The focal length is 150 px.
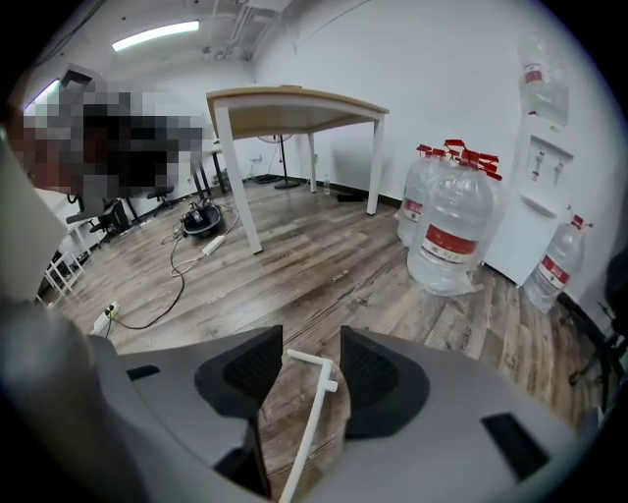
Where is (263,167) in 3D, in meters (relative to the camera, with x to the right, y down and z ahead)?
(-1.187, -2.103, 3.163)

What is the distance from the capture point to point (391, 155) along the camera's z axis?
1.032 metres

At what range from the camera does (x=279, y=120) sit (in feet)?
2.763

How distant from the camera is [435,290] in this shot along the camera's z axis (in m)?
0.475

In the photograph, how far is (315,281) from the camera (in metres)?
0.583

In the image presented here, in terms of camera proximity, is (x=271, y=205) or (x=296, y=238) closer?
(x=296, y=238)

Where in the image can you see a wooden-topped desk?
[293,103]

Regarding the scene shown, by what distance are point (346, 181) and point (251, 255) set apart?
53.75 inches

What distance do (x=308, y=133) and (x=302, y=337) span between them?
1750 mm

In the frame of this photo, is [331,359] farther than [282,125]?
No

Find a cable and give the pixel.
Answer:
(182, 276)

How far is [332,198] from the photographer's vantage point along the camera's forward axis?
57.68 inches

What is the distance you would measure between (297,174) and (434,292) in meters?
2.458

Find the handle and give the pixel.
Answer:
(312, 414)

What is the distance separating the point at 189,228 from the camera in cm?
99.4

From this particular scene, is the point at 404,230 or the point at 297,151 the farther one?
the point at 297,151

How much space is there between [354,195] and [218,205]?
1.388 m

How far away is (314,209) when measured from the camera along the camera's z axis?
1.231 metres

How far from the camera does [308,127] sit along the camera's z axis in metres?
1.144

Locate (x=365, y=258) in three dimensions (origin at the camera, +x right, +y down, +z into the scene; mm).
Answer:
(247, 17, 677)
